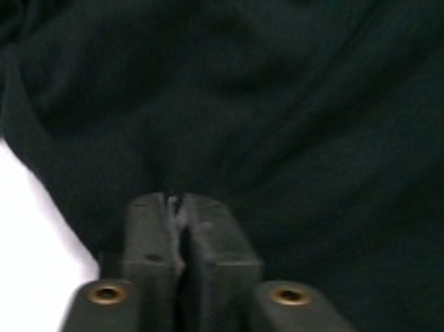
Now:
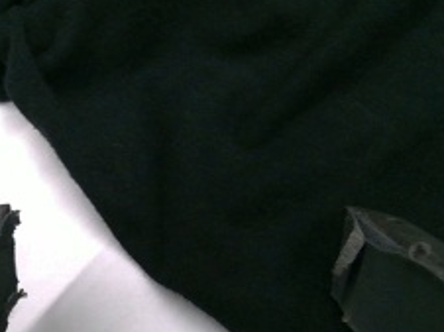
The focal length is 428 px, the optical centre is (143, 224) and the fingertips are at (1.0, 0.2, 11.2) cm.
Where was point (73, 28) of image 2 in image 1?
[70, 67]
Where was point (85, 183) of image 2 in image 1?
[81, 231]
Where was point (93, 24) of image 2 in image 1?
[91, 60]
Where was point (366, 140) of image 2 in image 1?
[358, 188]
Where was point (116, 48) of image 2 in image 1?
[115, 84]
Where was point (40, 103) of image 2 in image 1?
[36, 147]
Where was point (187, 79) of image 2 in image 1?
[187, 118]
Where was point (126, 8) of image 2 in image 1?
[126, 45]
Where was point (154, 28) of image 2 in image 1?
[152, 67]
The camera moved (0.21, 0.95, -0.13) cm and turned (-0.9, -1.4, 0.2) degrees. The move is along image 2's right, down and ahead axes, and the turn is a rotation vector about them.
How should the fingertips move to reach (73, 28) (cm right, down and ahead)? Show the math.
Same point in image 1: (70, 67)
Lens distortion: small
With the camera's turn undone = (70, 67) rotated by (0.9, 1.4, -0.2) degrees = (80, 60)
Shift in y = 60 - 28 = 32 px
Pixels from centre = 60 - 224 = -164 px
Depth = (focal length * move down - pixels from centre * move ahead) / shift = (428 * 0.95 - (-164) * (-0.13)) / 32 = (406.6 - 21.32) / 32 = 385.28 / 32 = 12.0 cm
Right of the camera = (x - centre x) * depth / focal length = (73 - 143) * 12.0 / 428 = -2.0 cm
Down from the camera = (y - centre y) * depth / focal length = (28 - 224) * 12.0 / 428 = -5.5 cm
From the fingertips = (right, down, depth) - fingertips = (-2.0, -5.5, 12.0) - (1.0, 0.2, 11.2) = (-3.0, -5.7, 0.8) cm
If I closed now, would that point be between the fingertips? no
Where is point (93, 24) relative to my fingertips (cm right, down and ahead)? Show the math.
Same point in image 1: (91, 60)
Lens distortion: small
With the camera's turn undone = (91, 60) rotated by (0.9, 1.4, -0.2) degrees = (101, 53)
Shift in y = 53 - 24 = 29 px
Pixels from centre = 53 - 224 = -171 px
Depth = (focal length * move down - pixels from centre * move ahead) / shift = (428 * 0.95 - (-171) * (-0.13)) / 29 = (406.6 - 22.23) / 29 = 384.37 / 29 = 13.3 cm
Right of the camera = (x - centre x) * depth / focal length = (93 - 143) * 13.3 / 428 = -1.6 cm
Down from the camera = (y - centre y) * depth / focal length = (24 - 224) * 13.3 / 428 = -6.2 cm
From the fingertips = (right, down, depth) - fingertips = (-1.6, -6.2, 13.3) - (1.0, 0.2, 11.2) = (-2.6, -6.4, 2.1) cm
If I closed now, would that point be between the fingertips? no
